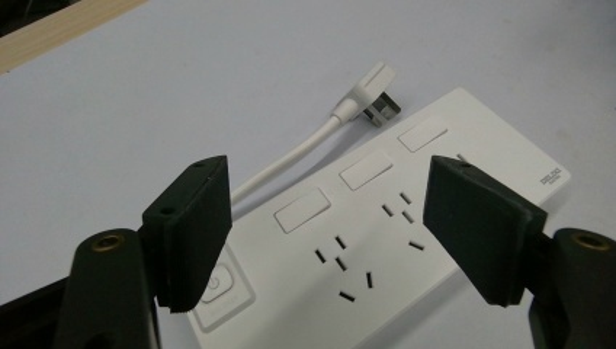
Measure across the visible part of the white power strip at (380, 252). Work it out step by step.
Physical size ≈ 8.5 cm
Edge pixels: (325, 167), (414, 304)
Size in pixels = √((414 − 325)² + (304 − 167)²) = 163 px
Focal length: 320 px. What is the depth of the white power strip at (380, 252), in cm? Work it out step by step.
Depth = focal length × physical size ÷ size in pixels = 320 × 8.5 ÷ 163 = 16.7 cm
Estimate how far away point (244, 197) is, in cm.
20.6
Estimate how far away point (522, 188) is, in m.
0.173
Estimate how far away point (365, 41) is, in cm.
27.0
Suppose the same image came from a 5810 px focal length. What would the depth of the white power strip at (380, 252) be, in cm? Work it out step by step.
Depth = focal length × physical size ÷ size in pixels = 5810 × 8.5 ÷ 163 = 303.0 cm
